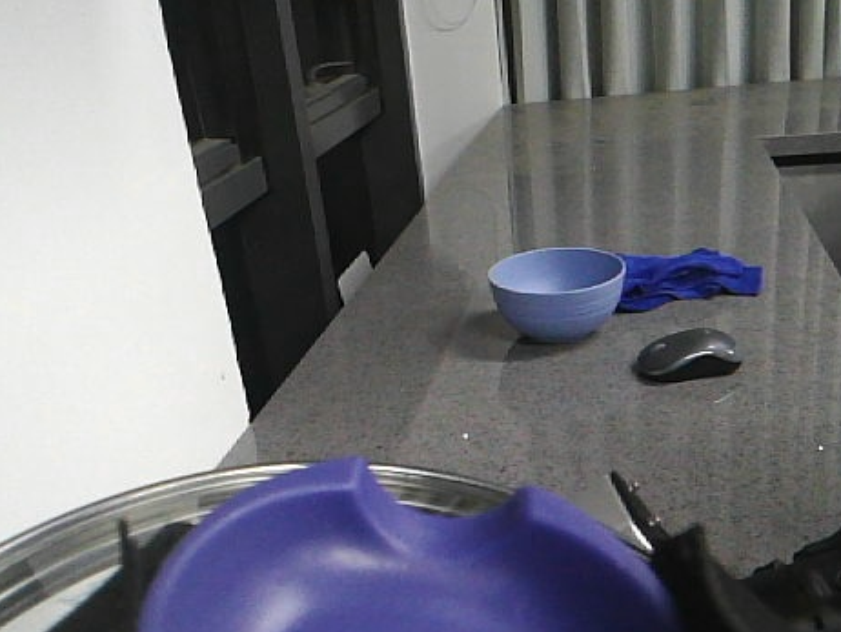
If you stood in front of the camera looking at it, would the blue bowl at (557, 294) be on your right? no
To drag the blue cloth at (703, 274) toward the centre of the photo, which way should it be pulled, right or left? left
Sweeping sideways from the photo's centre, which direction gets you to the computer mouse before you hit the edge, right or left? right
